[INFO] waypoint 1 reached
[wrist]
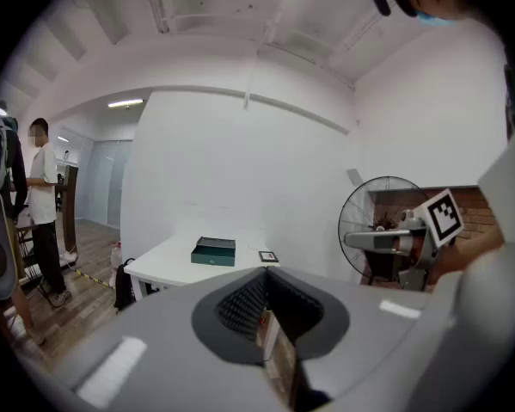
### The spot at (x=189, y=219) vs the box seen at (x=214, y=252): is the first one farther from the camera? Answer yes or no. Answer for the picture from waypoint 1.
Yes.

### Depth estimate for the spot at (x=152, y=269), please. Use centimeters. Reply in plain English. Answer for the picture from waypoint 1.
The spot at (x=152, y=269) sits about 46.2 centimeters away.

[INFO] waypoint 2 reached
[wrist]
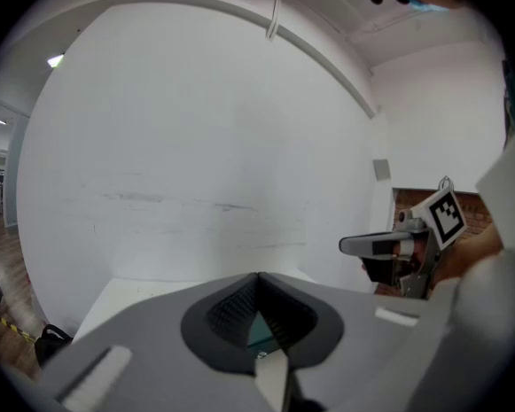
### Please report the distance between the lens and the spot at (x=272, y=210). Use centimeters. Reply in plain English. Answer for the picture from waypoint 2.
The camera is 53.0 centimeters from the spot at (x=272, y=210).

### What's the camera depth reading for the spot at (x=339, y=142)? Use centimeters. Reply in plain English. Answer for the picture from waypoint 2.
72.4 centimeters, roughly.

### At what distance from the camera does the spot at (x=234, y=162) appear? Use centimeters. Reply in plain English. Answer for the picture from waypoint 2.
It's about 44.1 centimeters away.

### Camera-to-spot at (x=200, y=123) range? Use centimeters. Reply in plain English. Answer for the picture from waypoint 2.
That's 37.4 centimeters.

